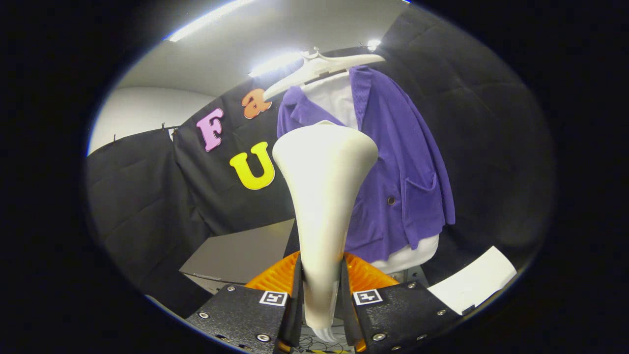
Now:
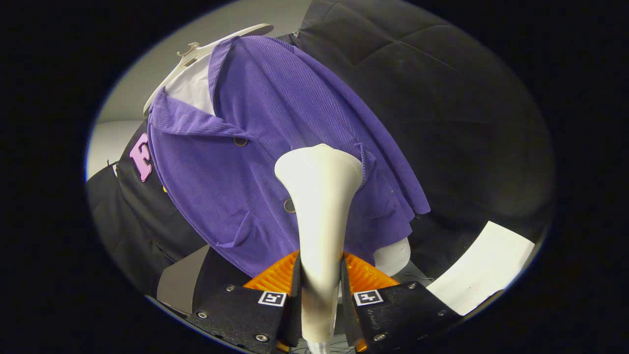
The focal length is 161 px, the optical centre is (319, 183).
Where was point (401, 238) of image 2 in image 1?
[435, 234]
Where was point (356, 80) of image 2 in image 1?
[426, 109]
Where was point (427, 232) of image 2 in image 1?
[443, 247]
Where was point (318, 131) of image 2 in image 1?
[416, 165]
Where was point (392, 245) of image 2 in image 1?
[429, 238]
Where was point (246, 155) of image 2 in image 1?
[376, 168]
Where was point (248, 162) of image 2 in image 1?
[376, 172]
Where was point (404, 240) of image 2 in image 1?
[436, 236]
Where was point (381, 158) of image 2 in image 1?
[439, 185]
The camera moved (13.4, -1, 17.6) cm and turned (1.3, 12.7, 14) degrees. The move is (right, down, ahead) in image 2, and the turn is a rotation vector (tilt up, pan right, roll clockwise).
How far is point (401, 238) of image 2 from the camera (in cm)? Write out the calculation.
Match in image 1: (435, 234)
Lens distortion: too large to triangulate
Depth ≈ 25.2 cm
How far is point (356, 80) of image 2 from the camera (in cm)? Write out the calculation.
Match in image 1: (426, 109)
Lens distortion: too large to triangulate
Depth ≈ 60.5 cm
